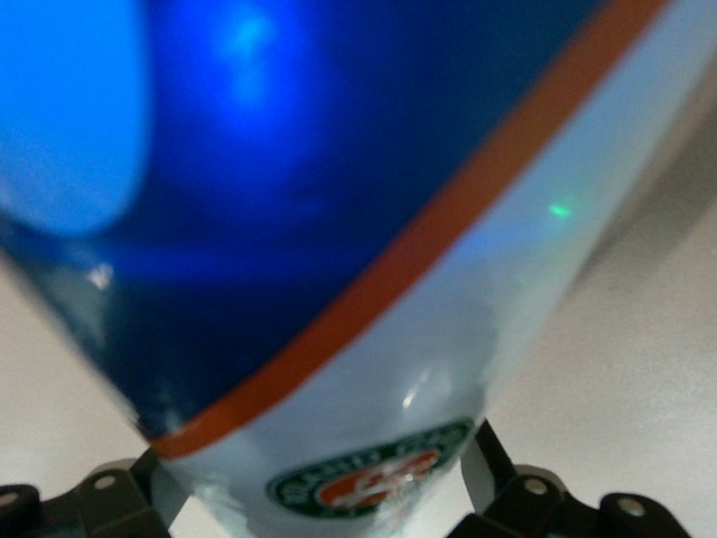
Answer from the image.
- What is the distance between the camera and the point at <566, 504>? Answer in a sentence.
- From the lens, the point at <566, 504> is about 0.102 m away.
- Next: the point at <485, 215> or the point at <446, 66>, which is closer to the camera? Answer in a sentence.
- When the point at <485, 215> and the point at <446, 66> are compared by distance to the camera, the closer is the point at <446, 66>.
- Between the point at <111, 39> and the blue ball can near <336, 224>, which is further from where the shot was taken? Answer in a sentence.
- Ranking the blue ball can near <336, 224> and the point at <111, 39> by depth, the farther comes out as the blue ball can near <336, 224>.
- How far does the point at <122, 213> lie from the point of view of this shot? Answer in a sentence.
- The point at <122, 213> is at a depth of 0.127 m.
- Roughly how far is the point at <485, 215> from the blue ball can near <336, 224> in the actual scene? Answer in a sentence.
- A straight line from the point at <485, 215> to the blue ball can near <336, 224> would be 0.041 m long.
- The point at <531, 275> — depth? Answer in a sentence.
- The camera sees the point at <531, 275> at a depth of 0.131 m.
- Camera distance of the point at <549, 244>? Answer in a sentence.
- The picture puts the point at <549, 244> at a depth of 0.122 m.
